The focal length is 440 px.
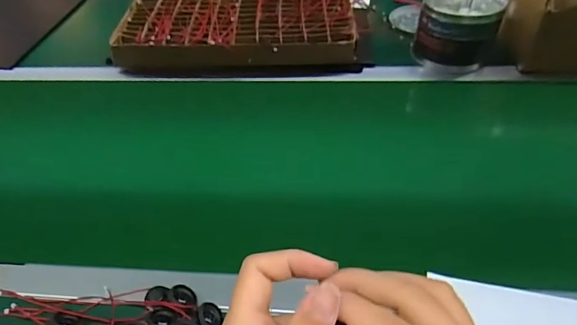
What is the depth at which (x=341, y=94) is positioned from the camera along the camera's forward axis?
3.853ft

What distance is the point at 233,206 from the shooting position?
123.8 cm

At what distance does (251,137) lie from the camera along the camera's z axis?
125.2 cm

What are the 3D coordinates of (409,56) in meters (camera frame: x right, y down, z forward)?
(0.214, -0.191, 0.845)

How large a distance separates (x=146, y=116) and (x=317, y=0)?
732 millimetres

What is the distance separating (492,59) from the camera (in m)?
0.87

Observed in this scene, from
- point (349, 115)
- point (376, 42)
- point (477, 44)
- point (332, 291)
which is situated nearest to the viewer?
point (332, 291)

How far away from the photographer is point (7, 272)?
491mm

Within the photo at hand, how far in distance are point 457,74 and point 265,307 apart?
29.14 inches

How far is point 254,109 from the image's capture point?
1227 millimetres

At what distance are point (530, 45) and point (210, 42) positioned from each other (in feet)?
1.71

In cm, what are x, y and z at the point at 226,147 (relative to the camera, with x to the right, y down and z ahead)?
(-18.0, -4.4, 125.1)

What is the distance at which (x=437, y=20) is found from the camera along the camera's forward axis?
782mm

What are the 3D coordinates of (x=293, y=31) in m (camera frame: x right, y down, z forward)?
(0.005, -0.234, 0.808)

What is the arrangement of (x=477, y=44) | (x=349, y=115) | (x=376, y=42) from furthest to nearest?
(x=349, y=115) > (x=376, y=42) > (x=477, y=44)

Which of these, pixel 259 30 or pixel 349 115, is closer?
pixel 259 30

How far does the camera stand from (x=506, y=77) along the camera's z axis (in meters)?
0.81

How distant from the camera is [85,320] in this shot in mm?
434

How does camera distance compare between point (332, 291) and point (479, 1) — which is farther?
point (479, 1)

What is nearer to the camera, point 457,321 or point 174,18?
point 457,321

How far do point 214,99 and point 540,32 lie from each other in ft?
2.46

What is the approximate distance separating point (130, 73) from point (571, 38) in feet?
2.44

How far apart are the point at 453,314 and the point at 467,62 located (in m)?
0.70
